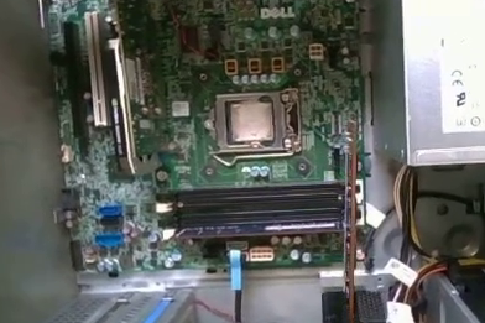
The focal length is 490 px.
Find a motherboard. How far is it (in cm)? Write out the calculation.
Location: (210, 99)
Endpoints: (59, 111), (364, 96)
Span in pixels = √((364 - 59)² + (111 - 96)²) = 305 px
True span ≈ 24.4 cm
Distance = focal length × true span / span in pixels = 490 × 24.4 / 305 = 39.2 cm
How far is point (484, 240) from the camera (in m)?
0.41
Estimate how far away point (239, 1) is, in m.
0.38
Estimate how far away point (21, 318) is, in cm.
33.2
